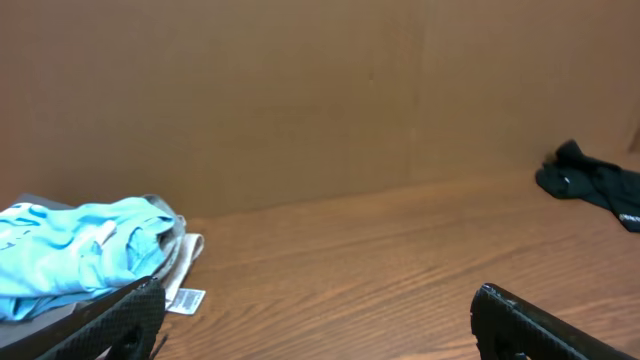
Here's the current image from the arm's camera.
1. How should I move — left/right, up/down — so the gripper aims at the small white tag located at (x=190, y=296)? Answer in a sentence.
Slide 0.174 metres left and 0.256 metres down.
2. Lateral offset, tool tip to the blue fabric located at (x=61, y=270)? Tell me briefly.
Maybe 0.262 metres left.
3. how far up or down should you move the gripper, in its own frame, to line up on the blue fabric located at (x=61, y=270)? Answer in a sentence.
It's 0.152 metres down.
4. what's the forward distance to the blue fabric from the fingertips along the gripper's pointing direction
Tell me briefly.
0.180 metres along the approach axis.
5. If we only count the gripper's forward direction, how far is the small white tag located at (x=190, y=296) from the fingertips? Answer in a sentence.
That'd be 0.248 metres.
